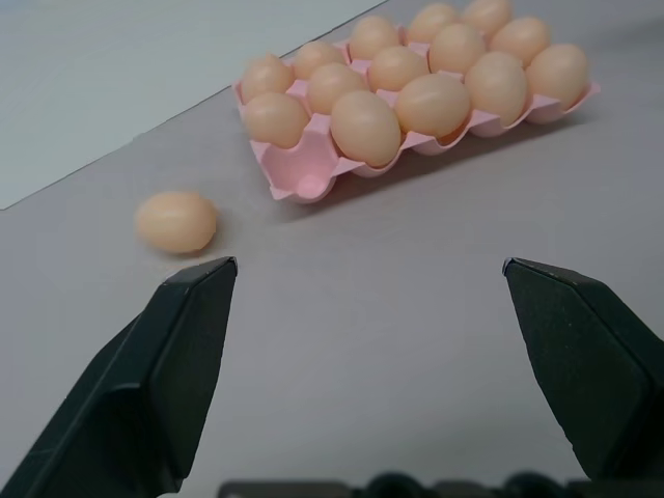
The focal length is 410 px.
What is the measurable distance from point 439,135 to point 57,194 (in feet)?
0.889

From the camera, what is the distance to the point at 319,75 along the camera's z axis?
26.5cm

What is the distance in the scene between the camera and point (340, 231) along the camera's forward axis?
24.7 centimetres

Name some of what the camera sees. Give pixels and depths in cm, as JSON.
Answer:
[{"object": "empty corner cup", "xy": [309, 186], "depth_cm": 25.7}]

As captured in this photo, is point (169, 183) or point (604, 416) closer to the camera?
point (604, 416)

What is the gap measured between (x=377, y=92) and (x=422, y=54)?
0.052 m

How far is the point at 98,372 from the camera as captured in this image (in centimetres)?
6.1

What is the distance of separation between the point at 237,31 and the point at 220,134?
160 mm

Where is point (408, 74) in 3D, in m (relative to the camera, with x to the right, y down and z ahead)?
(0.049, -0.116, 0.266)

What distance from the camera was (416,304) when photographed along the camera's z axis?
0.689ft

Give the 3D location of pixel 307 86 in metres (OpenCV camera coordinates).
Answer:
(-0.017, -0.109, 0.269)

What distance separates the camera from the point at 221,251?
0.246m

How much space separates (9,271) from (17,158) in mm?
123

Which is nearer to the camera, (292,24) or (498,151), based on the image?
(498,151)

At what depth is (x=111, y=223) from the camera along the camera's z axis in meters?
0.270

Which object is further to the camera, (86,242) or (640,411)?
(86,242)

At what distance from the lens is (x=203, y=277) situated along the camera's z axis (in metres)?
0.080

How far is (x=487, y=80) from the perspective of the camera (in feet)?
0.812
